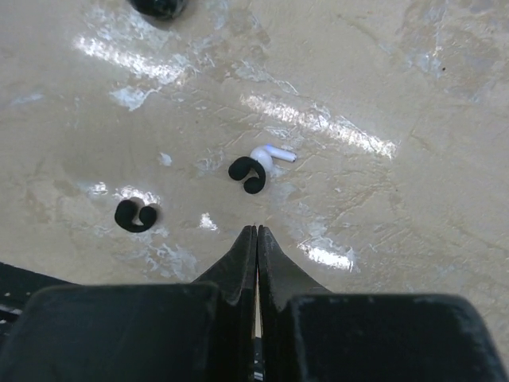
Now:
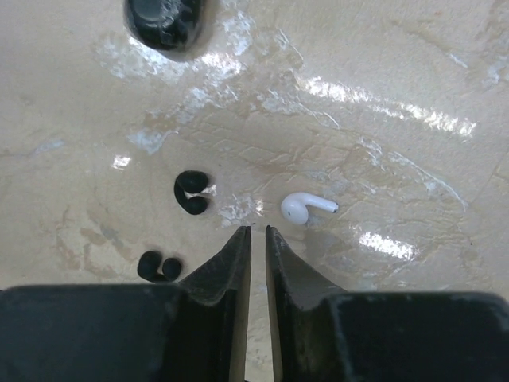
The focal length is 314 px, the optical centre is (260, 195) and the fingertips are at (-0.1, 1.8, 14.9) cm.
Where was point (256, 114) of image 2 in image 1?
[230, 80]
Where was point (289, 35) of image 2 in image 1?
[259, 17]
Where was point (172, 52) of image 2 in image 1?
[159, 20]
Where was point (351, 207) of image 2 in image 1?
[307, 160]
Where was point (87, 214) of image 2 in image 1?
[63, 166]
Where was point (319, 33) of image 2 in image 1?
[283, 17]
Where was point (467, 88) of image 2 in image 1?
[391, 69]
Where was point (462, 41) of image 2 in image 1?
[386, 34]
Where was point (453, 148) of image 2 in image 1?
[382, 114]
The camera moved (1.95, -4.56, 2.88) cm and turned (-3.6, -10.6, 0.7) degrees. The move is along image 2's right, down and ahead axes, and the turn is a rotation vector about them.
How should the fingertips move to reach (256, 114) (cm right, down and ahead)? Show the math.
In image 1: (230, 80)
Lens distortion: small
With the camera's turn undone = (230, 80) rotated by (3.6, 10.6, -0.7) degrees = (287, 57)
Disparity in y = 57 - 114 = -57 px
Pixels from centre = 57 - 195 = -138 px
Depth = (focal length * move down - pixels from centre * move ahead) / disparity = (314 * (-4.56) - (-138) * 2.88) / (-57) = (-1431.84 - (-397.44)) / (-57) = -1034.4 / (-57) = 18.1 cm
Right of the camera = (x - centre x) * depth / focal length = (256 - 260) * 18.1 / 314 = -0.2 cm
Down from the camera = (y - centre y) * depth / focal length = (114 - 195) * 18.1 / 314 = -4.7 cm
From the fingertips = (right, down, depth) - fingertips = (-0.2, -4.7, 18.1) - (-0.1, 1.8, 14.9) = (-0.1, -6.5, 3.2) cm
Is that point where the fingertips would close? no
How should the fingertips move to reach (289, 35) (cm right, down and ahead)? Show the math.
In image 1: (259, 17)
Lens distortion: small
With the camera's turn undone = (259, 17) rotated by (3.6, 10.6, -0.7) degrees = (316, -14)
Disparity in y = -14 - 35 = -49 px
Pixels from centre = -14 - 195 = -209 px
Depth = (focal length * move down - pixels from centre * move ahead) / disparity = (314 * (-4.56) - (-209) * 2.88) / (-49) = (-1431.84 - (-601.92)) / (-49) = -829.92 / (-49) = 16.9 cm
Right of the camera = (x - centre x) * depth / focal length = (289 - 260) * 16.9 / 314 = 1.6 cm
Down from the camera = (y - centre y) * depth / focal length = (35 - 195) * 16.9 / 314 = -8.6 cm
From the fingertips = (right, down, depth) - fingertips = (1.6, -8.6, 16.9) - (-0.1, 1.8, 14.9) = (1.7, -10.4, 2.0) cm
Is that point where the fingertips would close? no
